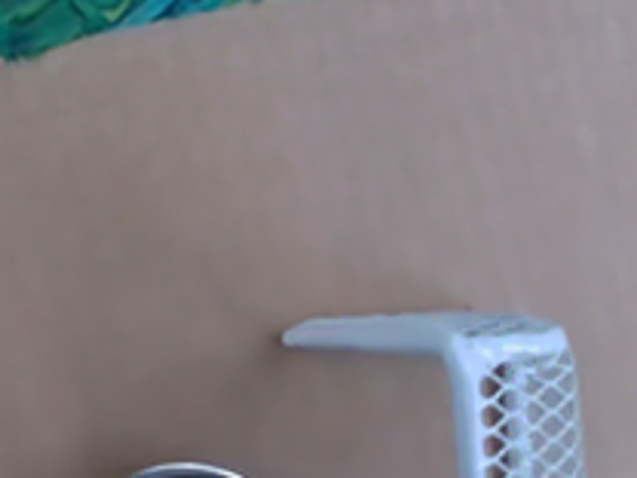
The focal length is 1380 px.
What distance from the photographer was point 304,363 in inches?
11.59

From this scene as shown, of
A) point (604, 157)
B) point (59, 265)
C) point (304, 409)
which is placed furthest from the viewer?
point (604, 157)

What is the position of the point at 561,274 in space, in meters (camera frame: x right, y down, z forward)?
(0.058, 0.008, 0.330)

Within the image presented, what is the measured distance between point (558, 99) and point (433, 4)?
40 mm

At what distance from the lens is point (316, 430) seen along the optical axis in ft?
0.97

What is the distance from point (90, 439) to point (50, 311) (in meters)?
0.03

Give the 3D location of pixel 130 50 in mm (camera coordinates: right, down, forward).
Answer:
(-38, -38, 279)

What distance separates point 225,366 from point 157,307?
19 millimetres

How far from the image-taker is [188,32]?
286 millimetres

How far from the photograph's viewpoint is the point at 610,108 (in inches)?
13.39

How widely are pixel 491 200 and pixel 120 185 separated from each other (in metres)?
0.09

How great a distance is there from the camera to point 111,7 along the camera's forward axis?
0.28 m

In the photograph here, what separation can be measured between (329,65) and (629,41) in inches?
3.39

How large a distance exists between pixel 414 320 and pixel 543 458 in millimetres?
40

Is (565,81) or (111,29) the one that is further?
(565,81)

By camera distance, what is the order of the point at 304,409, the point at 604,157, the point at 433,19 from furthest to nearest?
the point at 604,157
the point at 433,19
the point at 304,409

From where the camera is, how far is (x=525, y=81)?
1.076 feet

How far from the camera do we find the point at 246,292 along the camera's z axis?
11.37 inches

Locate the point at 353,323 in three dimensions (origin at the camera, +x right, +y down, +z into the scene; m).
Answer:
(0.007, 0.018, 0.292)

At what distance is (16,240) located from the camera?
265 mm

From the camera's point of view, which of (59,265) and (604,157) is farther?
(604,157)

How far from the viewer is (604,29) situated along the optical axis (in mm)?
340
